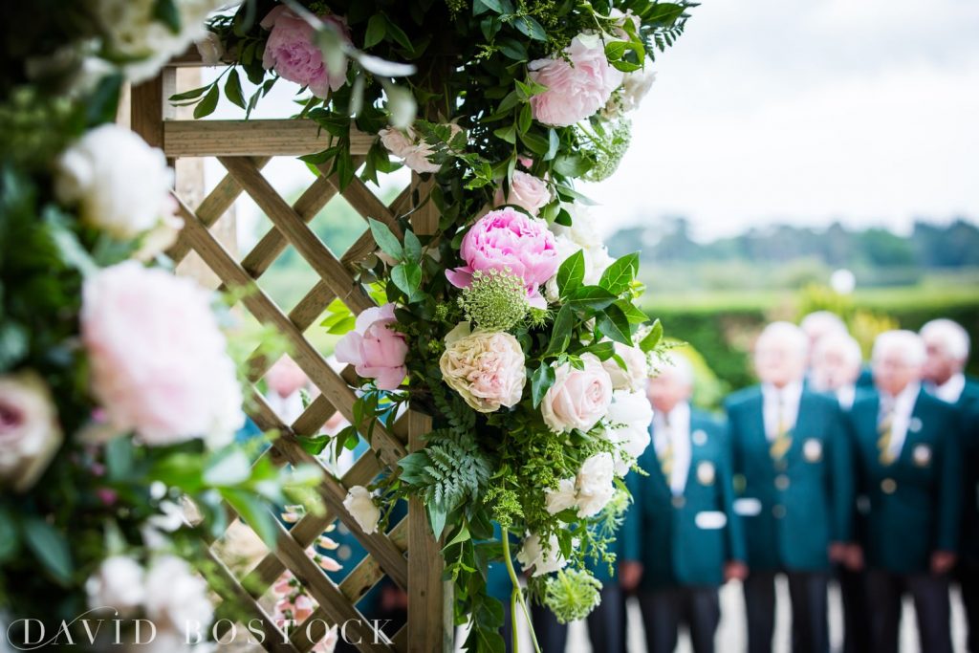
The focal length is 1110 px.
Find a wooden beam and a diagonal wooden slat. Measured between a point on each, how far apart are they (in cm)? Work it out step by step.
Wooden beam: at (250, 138), depth ~ 187.9 cm
Diagonal wooden slat: at (286, 329), depth ~ 192.2 cm
Offset in the image plane ~ 32.7 cm
Depth offset = 192.2 - 187.9 = 4.3 cm
Distance = sqrt(offset in the image plane**2 + depth offset**2) = sqrt(32.7**2 + 4.3**2) = 33.0 cm
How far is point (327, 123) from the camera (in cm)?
178.2
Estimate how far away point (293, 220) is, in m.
1.92
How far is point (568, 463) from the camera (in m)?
1.74
